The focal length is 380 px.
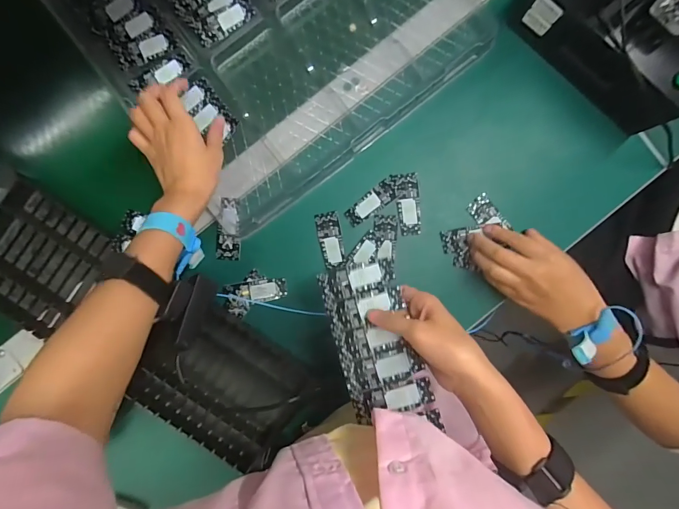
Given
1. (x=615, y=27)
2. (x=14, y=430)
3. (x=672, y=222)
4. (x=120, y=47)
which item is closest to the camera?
(x=14, y=430)

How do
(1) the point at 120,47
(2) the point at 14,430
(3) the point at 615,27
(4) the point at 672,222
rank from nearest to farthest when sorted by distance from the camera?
1. (2) the point at 14,430
2. (3) the point at 615,27
3. (1) the point at 120,47
4. (4) the point at 672,222

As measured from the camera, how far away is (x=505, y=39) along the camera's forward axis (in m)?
0.450

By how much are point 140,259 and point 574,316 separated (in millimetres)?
431

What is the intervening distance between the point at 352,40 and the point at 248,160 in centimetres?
19.2

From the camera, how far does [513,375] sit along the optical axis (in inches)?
49.29

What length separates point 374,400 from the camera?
348 mm

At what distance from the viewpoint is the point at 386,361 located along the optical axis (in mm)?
352

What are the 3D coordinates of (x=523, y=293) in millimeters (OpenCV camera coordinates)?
(205, 43, 419)

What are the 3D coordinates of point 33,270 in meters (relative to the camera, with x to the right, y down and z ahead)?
(-0.366, 0.019, 0.450)

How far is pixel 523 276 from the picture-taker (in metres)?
0.411

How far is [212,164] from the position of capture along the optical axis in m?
0.384

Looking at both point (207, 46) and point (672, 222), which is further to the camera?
point (672, 222)

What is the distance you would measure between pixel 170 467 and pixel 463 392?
1.476 ft

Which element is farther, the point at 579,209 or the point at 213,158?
the point at 579,209

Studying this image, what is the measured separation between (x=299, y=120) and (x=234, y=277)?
0.677 feet

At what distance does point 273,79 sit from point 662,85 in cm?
42.6

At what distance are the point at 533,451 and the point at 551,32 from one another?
43.8cm

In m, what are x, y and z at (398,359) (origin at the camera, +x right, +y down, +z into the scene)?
(0.055, 0.098, 0.351)

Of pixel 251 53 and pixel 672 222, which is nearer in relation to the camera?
pixel 251 53

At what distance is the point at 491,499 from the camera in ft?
0.723

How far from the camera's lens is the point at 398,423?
27.3 cm

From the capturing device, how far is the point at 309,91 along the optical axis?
451 millimetres
